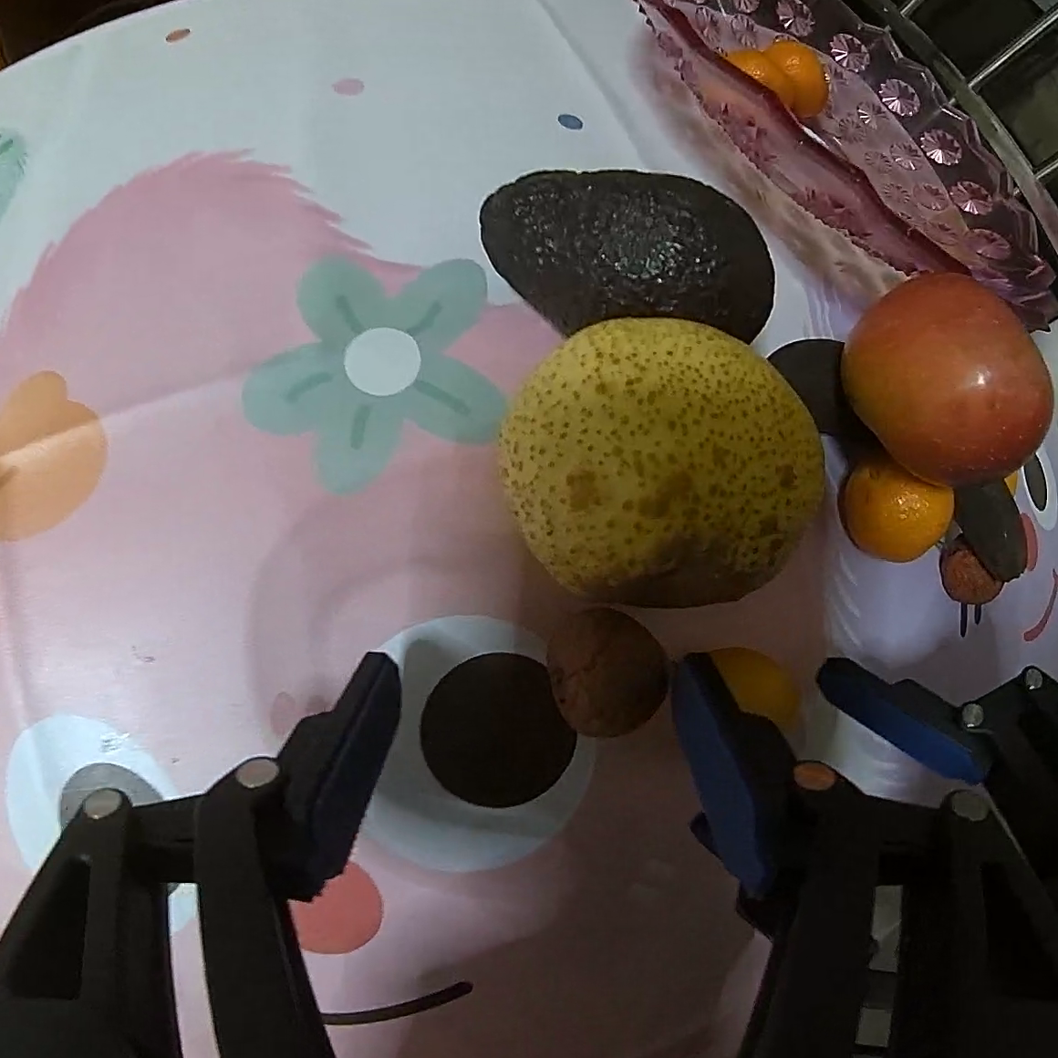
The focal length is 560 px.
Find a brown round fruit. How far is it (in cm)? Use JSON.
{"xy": [607, 664], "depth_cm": 12.1}
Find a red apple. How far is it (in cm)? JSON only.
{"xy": [947, 376], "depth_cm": 11.0}
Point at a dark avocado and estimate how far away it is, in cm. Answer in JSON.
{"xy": [607, 244], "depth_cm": 12.1}
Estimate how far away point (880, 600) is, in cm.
18.1
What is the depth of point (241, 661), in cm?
12.3
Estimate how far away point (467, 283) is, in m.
0.158
